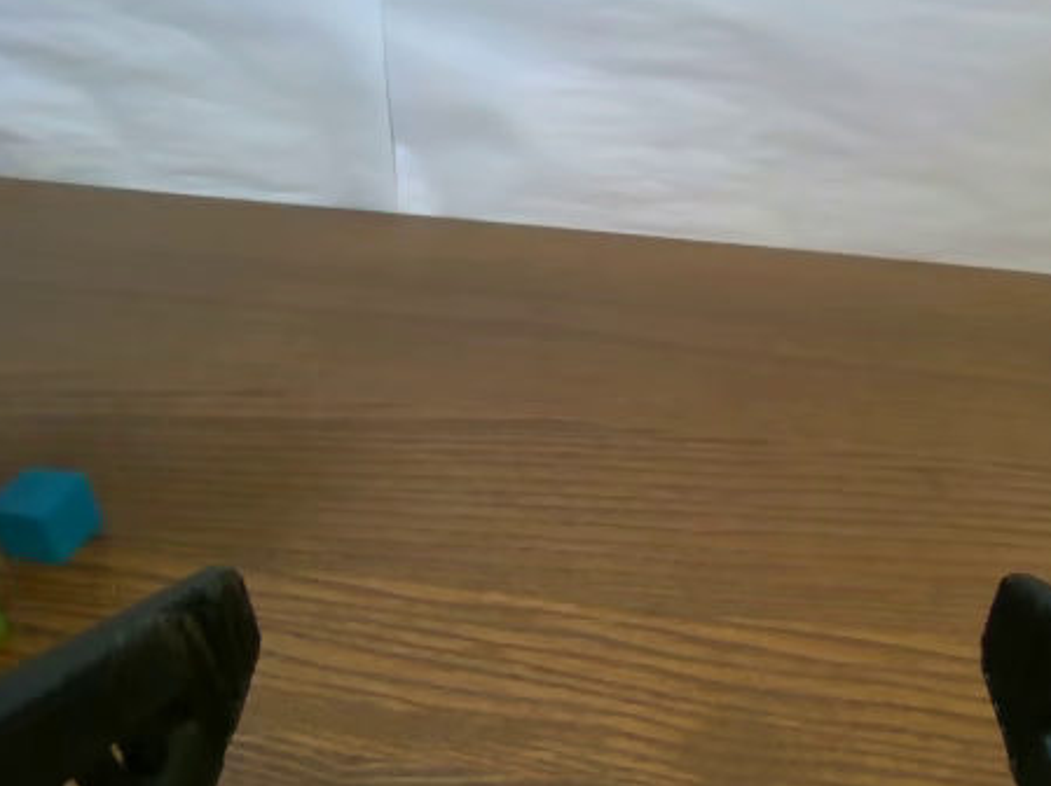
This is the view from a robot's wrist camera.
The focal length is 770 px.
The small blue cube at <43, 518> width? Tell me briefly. 42 mm wide.
